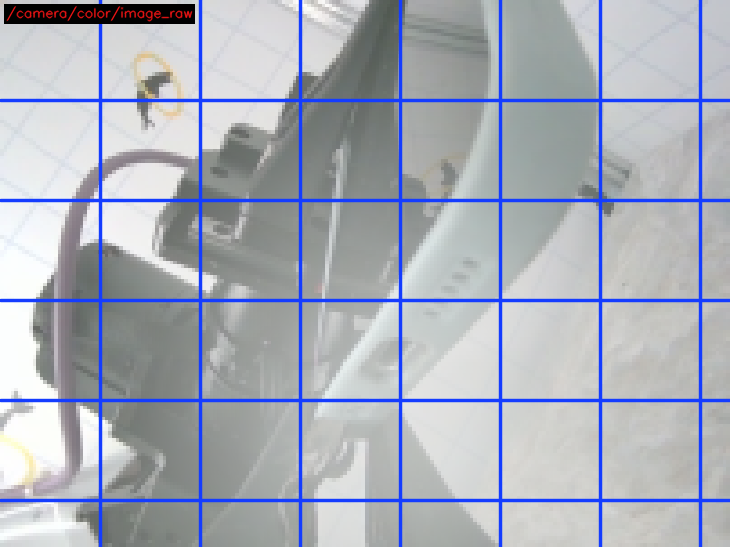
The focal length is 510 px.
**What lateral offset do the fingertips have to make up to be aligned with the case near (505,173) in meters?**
0.014 to the right

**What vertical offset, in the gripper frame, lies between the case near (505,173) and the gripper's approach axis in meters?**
0.058 up

